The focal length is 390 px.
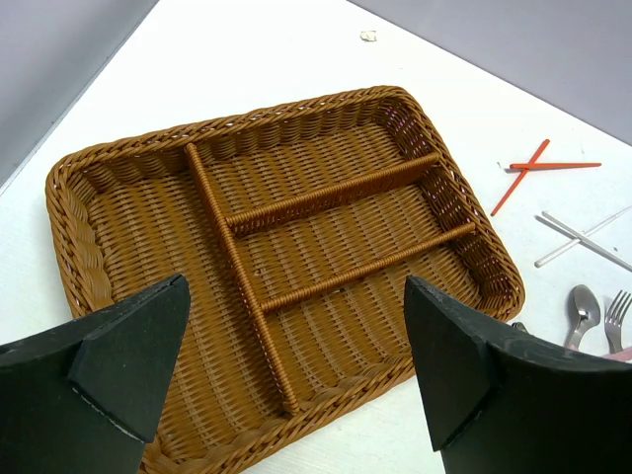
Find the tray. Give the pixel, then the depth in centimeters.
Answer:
[247, 120], 39.0 centimeters

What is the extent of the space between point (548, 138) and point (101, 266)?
63.0cm

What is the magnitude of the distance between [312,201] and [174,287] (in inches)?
10.46

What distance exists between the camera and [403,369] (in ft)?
1.118

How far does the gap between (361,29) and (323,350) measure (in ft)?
1.523

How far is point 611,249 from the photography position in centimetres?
54.0

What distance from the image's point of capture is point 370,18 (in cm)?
58.2

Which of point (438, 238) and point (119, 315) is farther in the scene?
point (438, 238)

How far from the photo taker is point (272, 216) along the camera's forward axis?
0.380 metres

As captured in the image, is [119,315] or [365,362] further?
[365,362]

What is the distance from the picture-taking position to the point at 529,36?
1.802ft

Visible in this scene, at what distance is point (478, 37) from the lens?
0.573 meters

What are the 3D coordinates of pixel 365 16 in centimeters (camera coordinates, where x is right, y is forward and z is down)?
(8.6, 58.1, -33.9)

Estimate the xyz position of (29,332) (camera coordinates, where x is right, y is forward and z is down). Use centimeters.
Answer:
(-24.0, 32.9, 7.9)

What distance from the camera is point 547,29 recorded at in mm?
534

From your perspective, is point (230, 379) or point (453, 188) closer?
point (230, 379)

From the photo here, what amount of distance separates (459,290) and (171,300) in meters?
0.382

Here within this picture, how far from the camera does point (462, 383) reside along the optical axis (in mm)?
91
